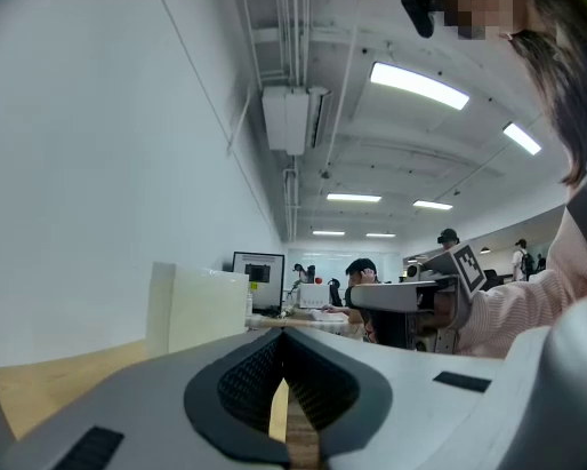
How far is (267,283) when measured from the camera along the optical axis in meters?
1.272

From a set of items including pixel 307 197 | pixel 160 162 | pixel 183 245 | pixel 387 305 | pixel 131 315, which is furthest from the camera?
pixel 307 197

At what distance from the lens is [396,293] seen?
5.91 inches

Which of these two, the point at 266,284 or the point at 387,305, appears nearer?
the point at 387,305

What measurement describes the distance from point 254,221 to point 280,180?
5.522ft

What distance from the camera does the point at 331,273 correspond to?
4600mm

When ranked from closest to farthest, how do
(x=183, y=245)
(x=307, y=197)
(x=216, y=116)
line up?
(x=183, y=245) → (x=216, y=116) → (x=307, y=197)

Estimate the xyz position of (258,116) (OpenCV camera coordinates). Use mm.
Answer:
(-431, -1526, 1943)

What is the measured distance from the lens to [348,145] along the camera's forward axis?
268.5 centimetres

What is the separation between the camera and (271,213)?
3.365m

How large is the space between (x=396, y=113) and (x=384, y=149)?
2.531ft

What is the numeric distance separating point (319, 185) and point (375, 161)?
4.389 ft

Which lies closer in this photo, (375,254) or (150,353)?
(150,353)

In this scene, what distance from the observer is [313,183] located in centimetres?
385.0

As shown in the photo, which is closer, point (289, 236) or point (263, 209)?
point (263, 209)

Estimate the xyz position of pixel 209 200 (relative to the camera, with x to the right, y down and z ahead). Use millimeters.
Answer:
(-554, -231, 1062)

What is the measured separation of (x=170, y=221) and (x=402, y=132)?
10.077 feet

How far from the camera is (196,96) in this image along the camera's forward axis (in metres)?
0.727

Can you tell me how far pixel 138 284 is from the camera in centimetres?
50.9

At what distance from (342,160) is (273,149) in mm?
1562

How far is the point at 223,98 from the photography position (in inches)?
39.91

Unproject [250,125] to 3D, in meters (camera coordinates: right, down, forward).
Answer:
(-0.479, -1.262, 1.761)

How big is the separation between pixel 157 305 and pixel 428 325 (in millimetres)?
347
